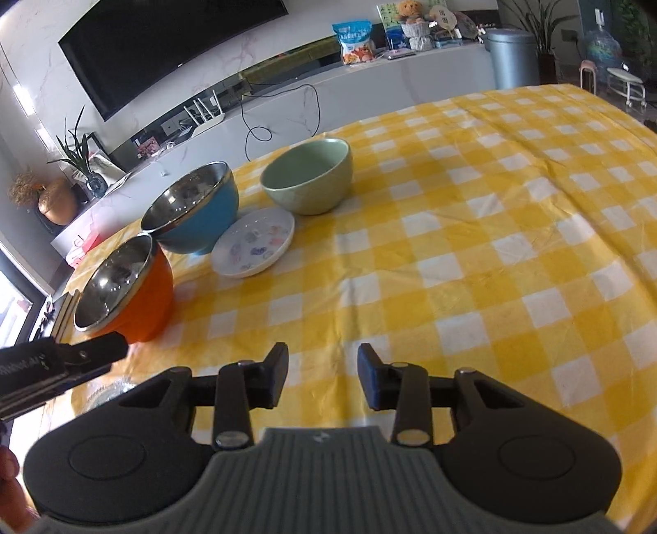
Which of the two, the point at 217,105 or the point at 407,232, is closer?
the point at 407,232

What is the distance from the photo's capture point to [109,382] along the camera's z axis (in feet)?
0.876

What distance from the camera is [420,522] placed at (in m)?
0.034

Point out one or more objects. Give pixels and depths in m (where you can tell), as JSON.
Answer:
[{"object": "clear patterned glass plate", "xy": [109, 390]}, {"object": "green ceramic bowl", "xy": [308, 175]}, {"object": "small white patterned plate", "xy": [253, 242], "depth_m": 0.318}, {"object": "blue steel-lined bowl", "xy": [193, 214], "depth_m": 0.289}, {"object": "orange steel-lined bowl", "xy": [123, 288]}]

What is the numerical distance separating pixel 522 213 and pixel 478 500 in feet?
0.843

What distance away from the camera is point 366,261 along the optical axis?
10.00 inches

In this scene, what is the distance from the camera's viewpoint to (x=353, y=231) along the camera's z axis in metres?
0.284

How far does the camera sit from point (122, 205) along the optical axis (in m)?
1.583

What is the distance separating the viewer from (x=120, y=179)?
157.6 cm

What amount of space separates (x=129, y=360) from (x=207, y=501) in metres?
0.316

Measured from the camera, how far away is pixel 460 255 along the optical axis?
0.731 feet

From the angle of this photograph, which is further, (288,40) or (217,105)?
(217,105)

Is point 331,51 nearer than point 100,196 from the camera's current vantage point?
Yes

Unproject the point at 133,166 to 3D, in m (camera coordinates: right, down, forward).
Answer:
(-1.251, -0.724, 1.652)

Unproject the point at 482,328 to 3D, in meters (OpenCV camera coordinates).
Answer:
(0.104, 0.034, 0.180)

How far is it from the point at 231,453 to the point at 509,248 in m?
0.235

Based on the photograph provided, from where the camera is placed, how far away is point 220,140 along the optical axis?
139.4 cm

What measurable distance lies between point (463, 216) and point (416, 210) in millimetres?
45
